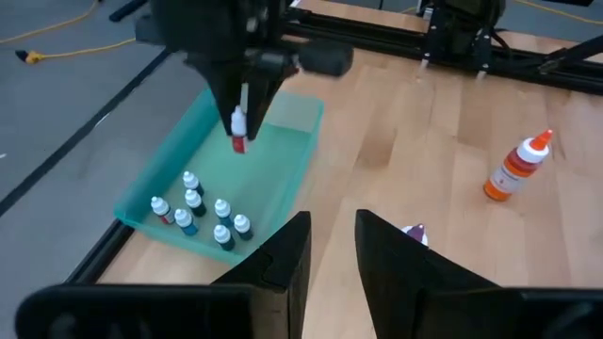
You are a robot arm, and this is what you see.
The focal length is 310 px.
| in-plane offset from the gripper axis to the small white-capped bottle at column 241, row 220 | 84 mm left / 120 mm down |
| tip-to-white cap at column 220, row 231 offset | 106 mm left / 127 mm down / 208 mm forward |
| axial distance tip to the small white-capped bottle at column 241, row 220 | 220 mm |
